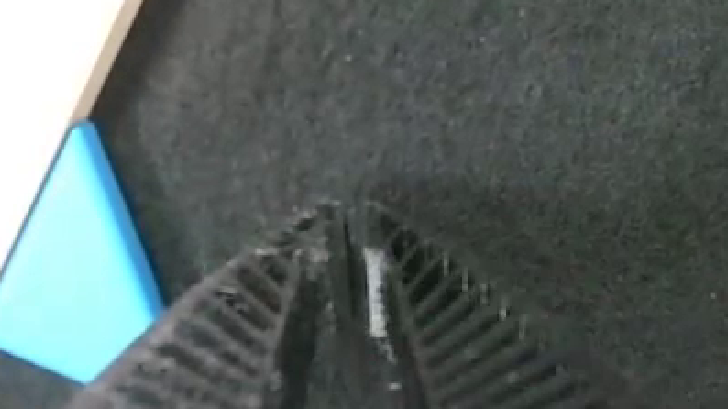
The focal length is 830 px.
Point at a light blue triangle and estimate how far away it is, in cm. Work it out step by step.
Position in the image: (72, 261)
Opposite edges: (25, 227), (157, 289)
Apparent size = sqrt((157 - 25)^2 + (289 - 227)^2) = 146 px
Physical size ≈ 2.1 cm
Distance = focal length * physical size / apparent size = 830 * 2.1 / 146 = 11.9 cm
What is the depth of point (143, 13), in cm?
12.8
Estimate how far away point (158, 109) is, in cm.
12.9
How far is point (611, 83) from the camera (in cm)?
13.4
